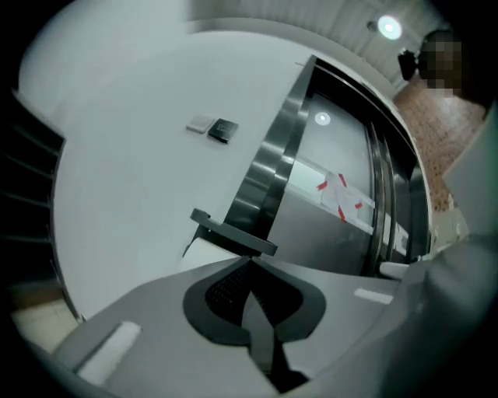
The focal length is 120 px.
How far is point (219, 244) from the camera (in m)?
0.254
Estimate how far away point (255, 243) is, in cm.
19.6
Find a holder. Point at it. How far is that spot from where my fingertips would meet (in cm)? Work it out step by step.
Where the fingertips would meet: pixel (257, 252), depth ≈ 11.0 cm
Holder: pixel (233, 237), depth ≈ 19.4 cm
Forward = object depth - fingertip depth = 19.4 - 11.0 = 8.4 cm
Right of the fingertips ≈ -3.4 cm
Down from the fingertips ≈ 1.4 cm
Straight-line distance = √(forward² + right² + down²) = √(8.4² + (-3.4)² + 1.4²) = 9.2 cm
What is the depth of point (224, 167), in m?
0.367
